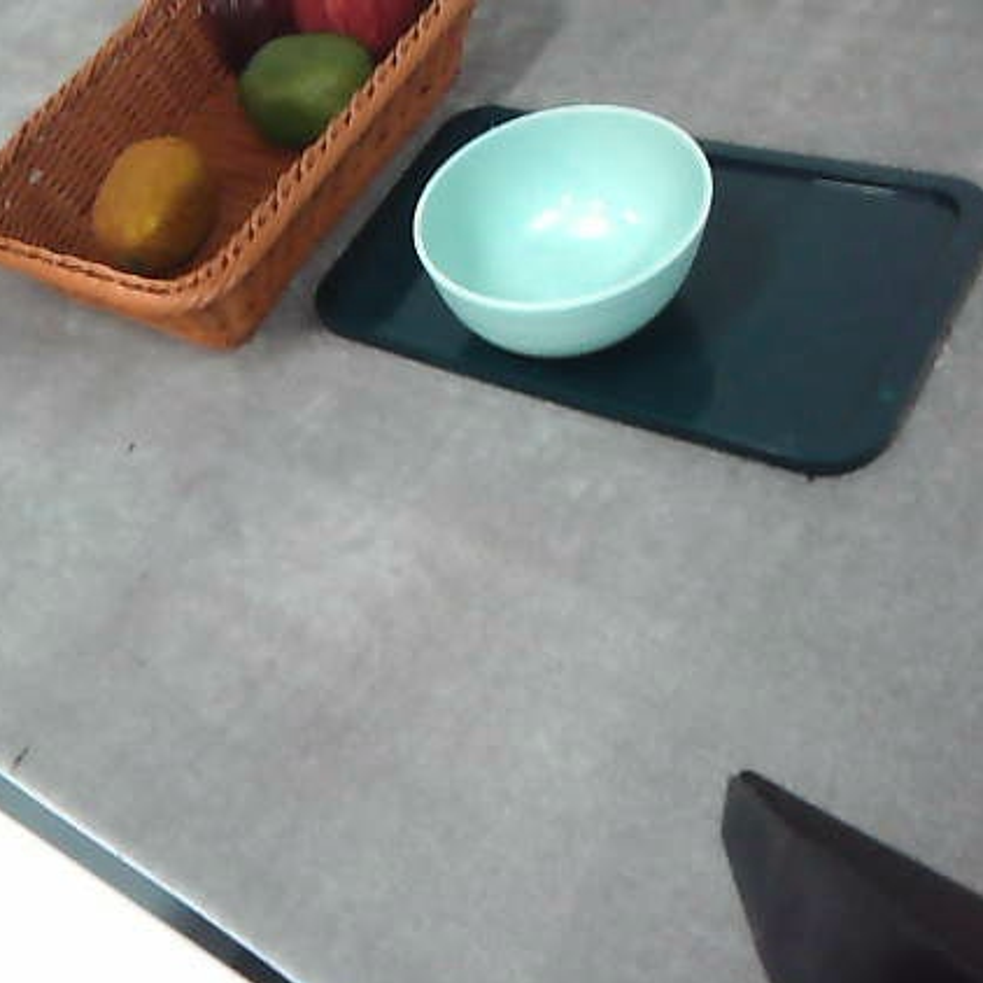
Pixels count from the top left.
The bowl @ [560, 222] is approximately 5 in in width.
When the bowl @ [560, 222] and the wicker basket @ [157, 80] are compared by camera distance, the farther is the wicker basket.
The distance between the lens and the green fruit @ [301, 80] is 21 in.
